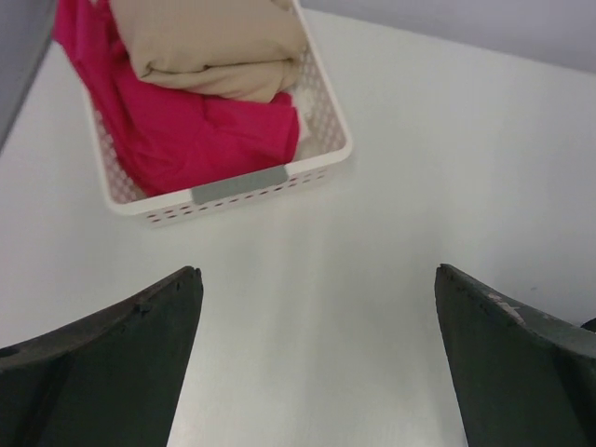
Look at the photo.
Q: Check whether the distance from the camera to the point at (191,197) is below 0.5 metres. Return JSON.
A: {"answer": true}
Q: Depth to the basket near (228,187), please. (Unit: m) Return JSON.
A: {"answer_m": 0.330}
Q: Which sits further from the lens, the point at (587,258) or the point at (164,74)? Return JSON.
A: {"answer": "point at (587,258)"}
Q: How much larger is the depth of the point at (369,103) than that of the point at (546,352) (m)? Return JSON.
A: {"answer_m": 0.389}
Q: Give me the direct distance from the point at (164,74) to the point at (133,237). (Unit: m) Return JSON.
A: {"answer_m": 0.157}
